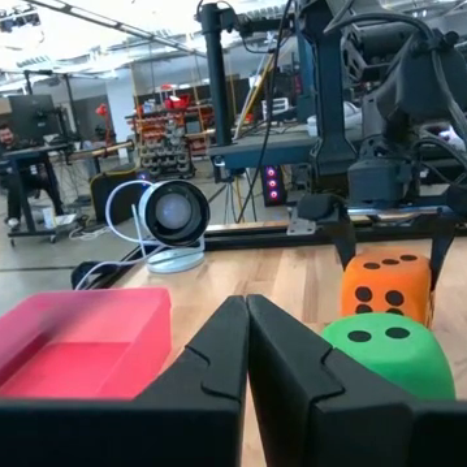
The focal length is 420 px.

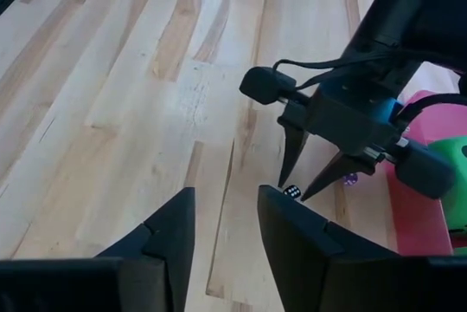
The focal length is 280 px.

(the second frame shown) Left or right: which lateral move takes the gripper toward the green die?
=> right
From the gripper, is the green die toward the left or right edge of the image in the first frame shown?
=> right
